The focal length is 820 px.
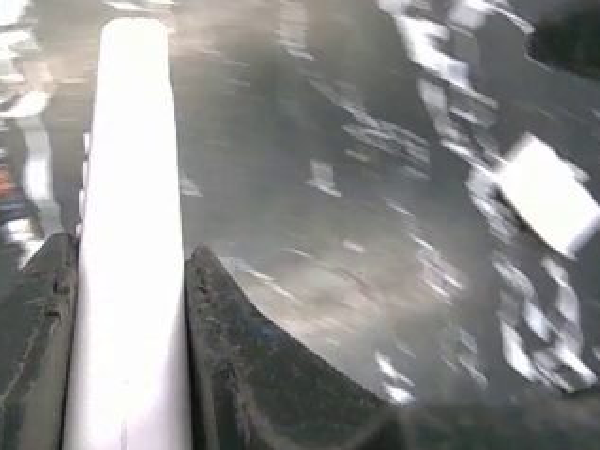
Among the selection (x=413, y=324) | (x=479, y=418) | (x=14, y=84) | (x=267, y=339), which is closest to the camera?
(x=479, y=418)

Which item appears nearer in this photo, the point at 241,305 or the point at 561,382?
the point at 241,305

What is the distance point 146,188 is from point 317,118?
0.26 metres

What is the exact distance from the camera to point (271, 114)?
38.4cm

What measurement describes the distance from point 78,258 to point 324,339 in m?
0.27

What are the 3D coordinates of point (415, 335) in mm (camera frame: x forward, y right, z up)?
(410, 52, -52)

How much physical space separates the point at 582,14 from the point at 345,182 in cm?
20.8

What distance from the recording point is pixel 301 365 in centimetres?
9.4

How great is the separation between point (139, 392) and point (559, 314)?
1.179 ft

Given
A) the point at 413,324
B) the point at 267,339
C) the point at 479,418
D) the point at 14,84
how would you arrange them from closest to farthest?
the point at 479,418
the point at 267,339
the point at 14,84
the point at 413,324

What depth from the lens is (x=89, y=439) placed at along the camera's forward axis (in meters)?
0.10

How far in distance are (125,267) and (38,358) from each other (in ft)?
0.11

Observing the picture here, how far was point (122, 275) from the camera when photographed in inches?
4.75

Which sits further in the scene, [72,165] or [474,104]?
[474,104]

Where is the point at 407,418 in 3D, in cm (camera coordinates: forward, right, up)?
(4.1, 0.5, -0.9)

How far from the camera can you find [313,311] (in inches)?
15.47

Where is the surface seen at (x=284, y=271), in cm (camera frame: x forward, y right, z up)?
(38.8, -0.8, -2.1)

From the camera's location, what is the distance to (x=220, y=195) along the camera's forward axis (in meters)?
0.38

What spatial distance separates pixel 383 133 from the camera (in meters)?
0.40

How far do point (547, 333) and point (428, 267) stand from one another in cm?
7.0

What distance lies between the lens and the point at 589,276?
43.9 cm

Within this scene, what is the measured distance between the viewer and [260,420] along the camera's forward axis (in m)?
0.07
